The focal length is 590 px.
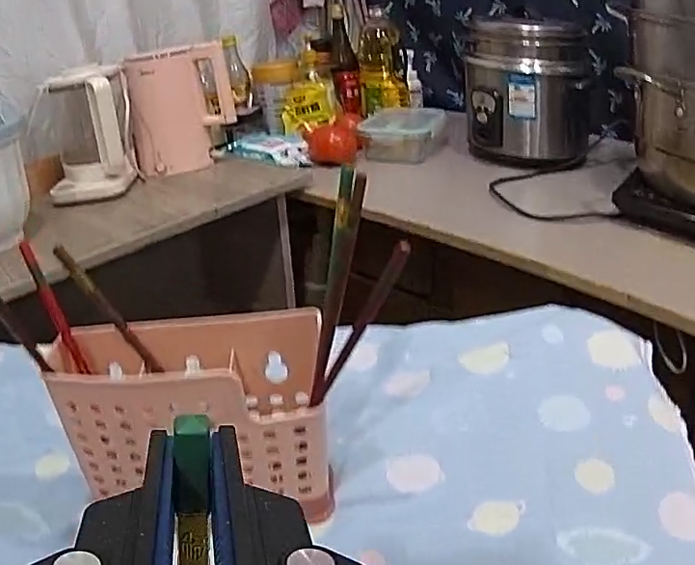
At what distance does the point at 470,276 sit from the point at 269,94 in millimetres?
593

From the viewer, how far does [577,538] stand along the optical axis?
0.381 m

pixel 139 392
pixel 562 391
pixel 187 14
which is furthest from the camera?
pixel 187 14

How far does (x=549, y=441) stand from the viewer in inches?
18.30

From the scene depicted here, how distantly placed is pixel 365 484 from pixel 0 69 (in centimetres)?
95.6

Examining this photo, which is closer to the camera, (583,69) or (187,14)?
(583,69)

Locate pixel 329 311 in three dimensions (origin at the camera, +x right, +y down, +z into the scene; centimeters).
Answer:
(-1.2, 1.9, 38.4)

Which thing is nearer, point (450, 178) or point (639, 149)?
point (639, 149)

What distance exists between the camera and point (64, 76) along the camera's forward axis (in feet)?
3.054

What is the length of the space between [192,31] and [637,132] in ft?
3.030

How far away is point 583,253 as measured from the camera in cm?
75.2

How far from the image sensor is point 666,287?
668 millimetres

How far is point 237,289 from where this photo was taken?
124.7 cm

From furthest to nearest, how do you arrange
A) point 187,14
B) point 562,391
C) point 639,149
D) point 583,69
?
1. point 187,14
2. point 583,69
3. point 639,149
4. point 562,391

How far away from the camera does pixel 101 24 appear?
1050mm

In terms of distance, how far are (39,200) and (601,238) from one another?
3.109 feet

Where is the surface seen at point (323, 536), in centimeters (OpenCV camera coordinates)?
(-1.1, 18.3, 40.7)

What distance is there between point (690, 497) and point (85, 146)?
1.024 meters

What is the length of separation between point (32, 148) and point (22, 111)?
0.260ft

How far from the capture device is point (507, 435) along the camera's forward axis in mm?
477

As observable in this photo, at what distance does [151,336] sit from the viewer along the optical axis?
1.333 feet

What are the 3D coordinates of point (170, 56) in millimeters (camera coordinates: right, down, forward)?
(-296, -404, 973)
